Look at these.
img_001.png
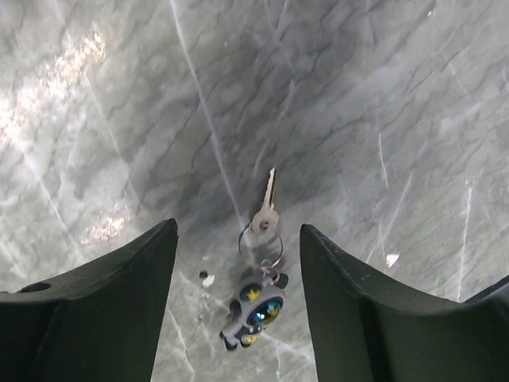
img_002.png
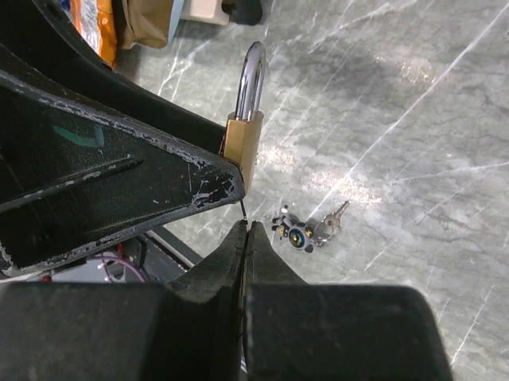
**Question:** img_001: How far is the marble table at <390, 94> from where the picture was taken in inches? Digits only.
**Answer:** 6.0

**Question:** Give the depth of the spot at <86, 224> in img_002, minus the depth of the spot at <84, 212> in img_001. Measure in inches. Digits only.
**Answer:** -1.5

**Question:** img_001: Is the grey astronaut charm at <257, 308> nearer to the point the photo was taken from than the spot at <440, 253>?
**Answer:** Yep.

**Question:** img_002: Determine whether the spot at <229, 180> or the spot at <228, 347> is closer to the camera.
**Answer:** spot at <228, 347>

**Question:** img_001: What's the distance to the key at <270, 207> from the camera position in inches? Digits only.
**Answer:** 6.5

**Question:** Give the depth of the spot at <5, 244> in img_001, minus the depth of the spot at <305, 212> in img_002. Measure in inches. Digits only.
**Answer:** -7.6

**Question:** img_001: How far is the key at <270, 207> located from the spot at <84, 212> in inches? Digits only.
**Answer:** 3.4

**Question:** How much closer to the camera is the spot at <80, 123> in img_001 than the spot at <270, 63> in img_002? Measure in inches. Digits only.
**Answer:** 8.1

